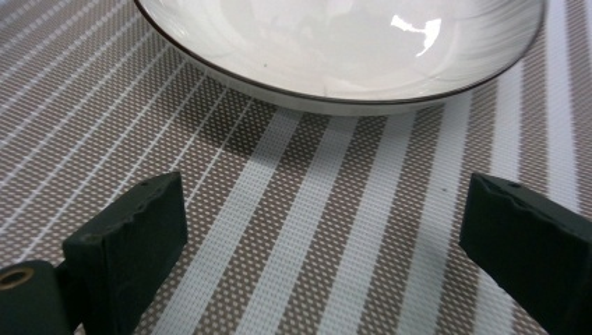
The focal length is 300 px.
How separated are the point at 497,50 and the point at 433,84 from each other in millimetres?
28

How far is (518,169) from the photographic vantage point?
12.2 centimetres

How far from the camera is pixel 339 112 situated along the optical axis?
10.1 centimetres

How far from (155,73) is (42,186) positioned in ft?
0.206

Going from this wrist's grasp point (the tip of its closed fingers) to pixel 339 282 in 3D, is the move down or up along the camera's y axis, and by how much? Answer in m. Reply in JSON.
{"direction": "down", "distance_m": 0.031}

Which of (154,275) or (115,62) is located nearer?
(154,275)

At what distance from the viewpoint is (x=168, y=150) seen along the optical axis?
0.118 m

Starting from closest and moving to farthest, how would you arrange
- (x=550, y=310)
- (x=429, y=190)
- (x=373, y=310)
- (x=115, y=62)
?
(x=550, y=310), (x=373, y=310), (x=429, y=190), (x=115, y=62)

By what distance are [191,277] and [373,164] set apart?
77mm

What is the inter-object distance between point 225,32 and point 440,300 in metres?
0.138

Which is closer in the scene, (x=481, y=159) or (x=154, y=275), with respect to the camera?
(x=154, y=275)

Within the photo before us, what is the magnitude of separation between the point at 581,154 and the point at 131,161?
0.603 ft

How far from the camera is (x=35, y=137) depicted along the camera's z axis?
0.117 meters

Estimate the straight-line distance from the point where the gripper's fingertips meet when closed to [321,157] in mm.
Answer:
13

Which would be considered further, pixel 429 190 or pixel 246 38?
pixel 246 38

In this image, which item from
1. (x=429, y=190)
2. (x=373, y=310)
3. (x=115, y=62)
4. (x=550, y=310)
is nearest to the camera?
(x=550, y=310)

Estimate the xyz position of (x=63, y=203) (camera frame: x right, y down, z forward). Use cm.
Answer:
(-8.1, 1.3, 10.6)

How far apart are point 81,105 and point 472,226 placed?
15.0 cm

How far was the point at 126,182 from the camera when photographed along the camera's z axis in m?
0.111

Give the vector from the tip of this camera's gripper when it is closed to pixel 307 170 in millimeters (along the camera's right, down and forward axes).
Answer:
(-4, -5, 4)

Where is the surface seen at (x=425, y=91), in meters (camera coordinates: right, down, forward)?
(0.053, -0.031, 0.123)

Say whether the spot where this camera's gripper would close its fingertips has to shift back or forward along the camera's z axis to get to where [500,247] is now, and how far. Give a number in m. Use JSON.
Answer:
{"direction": "back", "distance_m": 0.038}

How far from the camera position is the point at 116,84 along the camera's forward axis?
13.2 centimetres

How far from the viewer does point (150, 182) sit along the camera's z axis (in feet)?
0.252

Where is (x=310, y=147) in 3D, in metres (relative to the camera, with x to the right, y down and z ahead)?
(0.006, -0.008, 0.122)

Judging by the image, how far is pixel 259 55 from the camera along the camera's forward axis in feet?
0.440

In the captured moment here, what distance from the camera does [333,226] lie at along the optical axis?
0.350 feet
